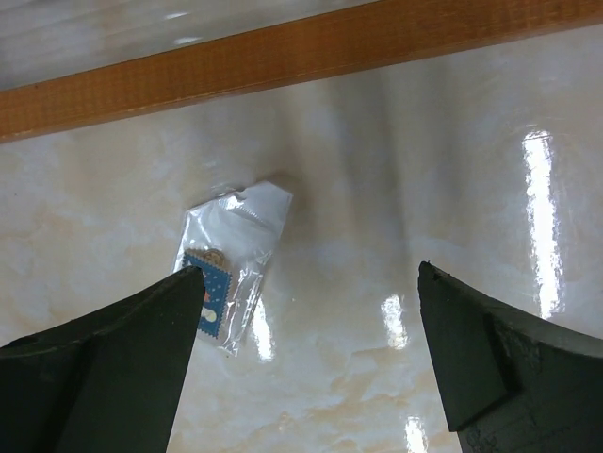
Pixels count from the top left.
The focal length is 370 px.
<question>Would a 60 mm advance of the TCP along its approach vector fall short of the small plastic packet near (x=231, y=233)?</question>
<answer>No.</answer>
<question>Side offset from my fingertips to the small plastic packet? Roughly is fine. Tell me briefly.</question>
<answer>Approximately 37 mm to the left.</answer>
